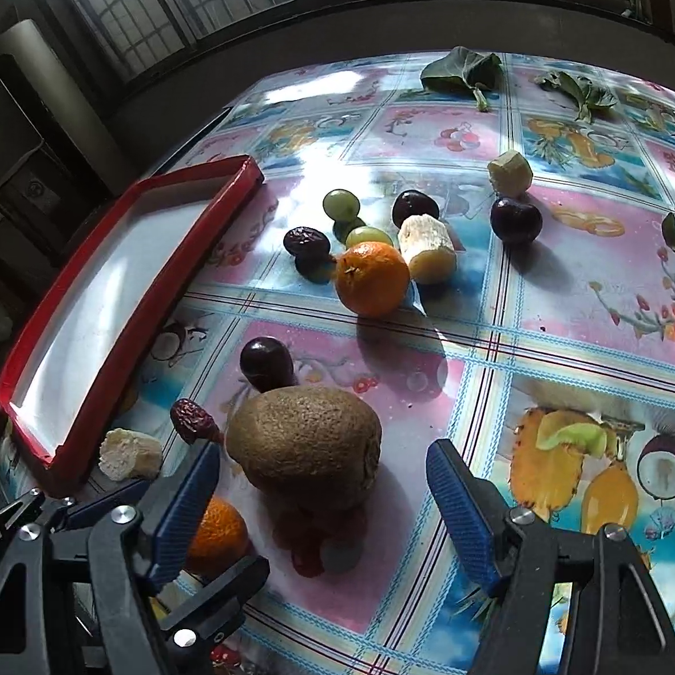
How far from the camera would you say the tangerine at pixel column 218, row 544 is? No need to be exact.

The tangerine at pixel column 218, row 544 sits about 12 cm away.

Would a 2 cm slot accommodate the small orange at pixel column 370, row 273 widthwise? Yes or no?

no

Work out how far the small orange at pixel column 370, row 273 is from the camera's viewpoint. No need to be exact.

Somewhere near 15 cm.

